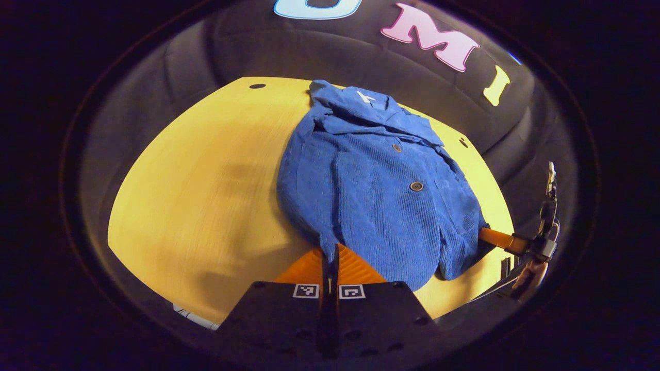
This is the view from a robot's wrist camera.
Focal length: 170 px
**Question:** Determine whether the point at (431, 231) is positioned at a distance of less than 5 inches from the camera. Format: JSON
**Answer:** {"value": false}

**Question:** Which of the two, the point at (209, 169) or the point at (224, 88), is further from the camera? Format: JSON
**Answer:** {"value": "point at (224, 88)"}

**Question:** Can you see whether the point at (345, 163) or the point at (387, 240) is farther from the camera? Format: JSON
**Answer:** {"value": "point at (345, 163)"}

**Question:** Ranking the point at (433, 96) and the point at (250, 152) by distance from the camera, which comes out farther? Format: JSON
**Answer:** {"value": "point at (433, 96)"}

